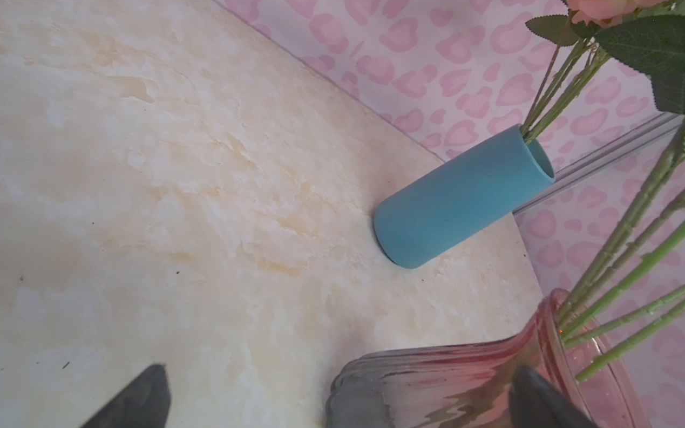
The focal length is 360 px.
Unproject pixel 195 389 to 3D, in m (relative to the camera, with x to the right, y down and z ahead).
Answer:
(-0.109, 0.120, 0.279)

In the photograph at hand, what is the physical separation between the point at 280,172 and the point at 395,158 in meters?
0.276

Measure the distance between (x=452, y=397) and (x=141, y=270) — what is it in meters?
0.249

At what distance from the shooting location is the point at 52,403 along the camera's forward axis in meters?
0.223

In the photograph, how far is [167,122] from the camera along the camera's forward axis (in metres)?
0.357

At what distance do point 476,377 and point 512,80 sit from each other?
1.913 ft

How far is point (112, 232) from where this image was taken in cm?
28.2

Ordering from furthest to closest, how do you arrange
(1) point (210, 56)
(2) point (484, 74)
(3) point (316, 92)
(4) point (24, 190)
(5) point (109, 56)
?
(2) point (484, 74), (3) point (316, 92), (1) point (210, 56), (5) point (109, 56), (4) point (24, 190)

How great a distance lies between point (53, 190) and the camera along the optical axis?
26.7 cm

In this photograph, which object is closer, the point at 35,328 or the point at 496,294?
the point at 35,328

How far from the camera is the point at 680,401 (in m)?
0.655

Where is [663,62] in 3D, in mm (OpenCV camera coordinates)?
(188, -84, 209)

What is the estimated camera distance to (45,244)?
25.1 cm

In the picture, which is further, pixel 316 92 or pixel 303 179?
pixel 316 92

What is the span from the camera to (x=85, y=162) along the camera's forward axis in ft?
0.947

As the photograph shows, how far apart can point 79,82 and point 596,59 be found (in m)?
0.503

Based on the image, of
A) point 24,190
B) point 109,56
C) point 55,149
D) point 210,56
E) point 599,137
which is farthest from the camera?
point 599,137

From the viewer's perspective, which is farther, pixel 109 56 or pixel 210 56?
pixel 210 56

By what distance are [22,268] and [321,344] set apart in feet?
0.810

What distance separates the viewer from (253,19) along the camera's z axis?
0.552 meters

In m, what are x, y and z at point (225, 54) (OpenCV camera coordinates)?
(-0.156, -0.200, 0.463)

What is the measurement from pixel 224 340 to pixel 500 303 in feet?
1.690

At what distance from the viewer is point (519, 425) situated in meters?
0.095
